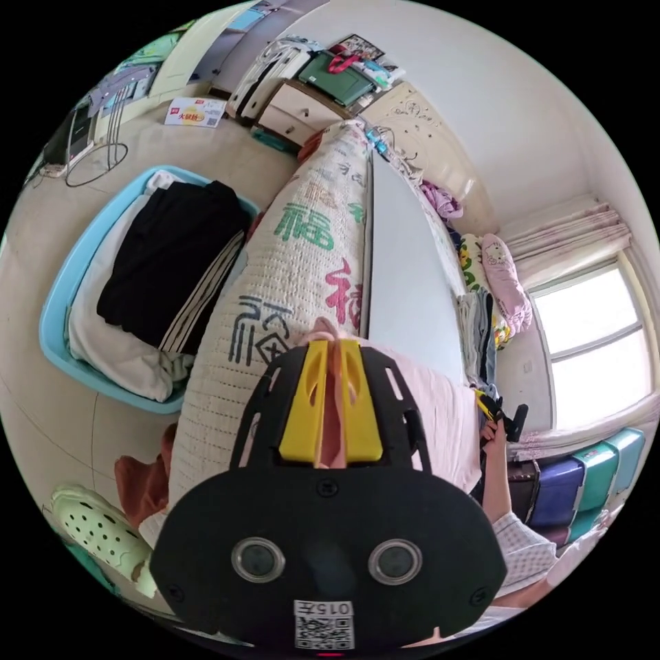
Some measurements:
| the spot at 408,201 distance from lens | 0.810 m |
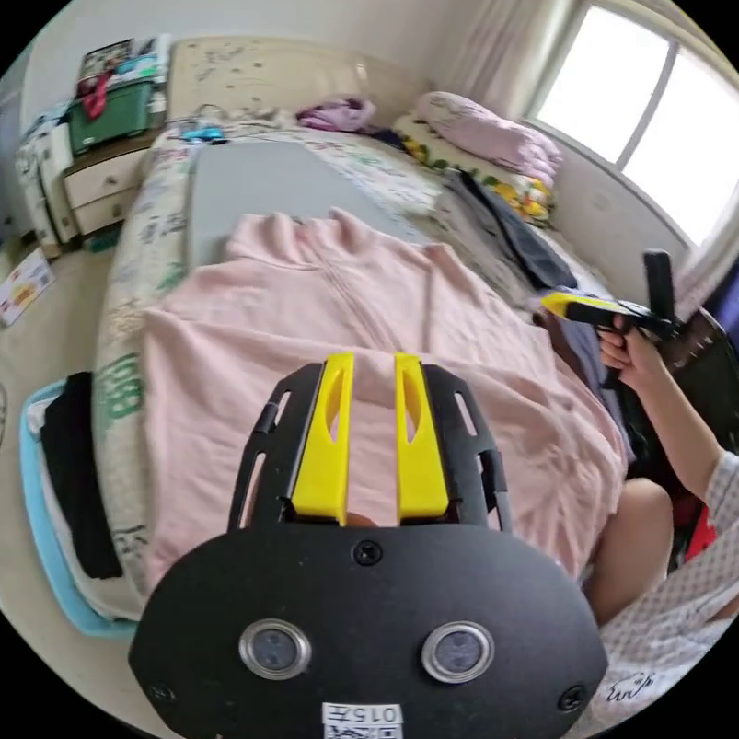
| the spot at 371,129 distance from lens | 1.450 m |
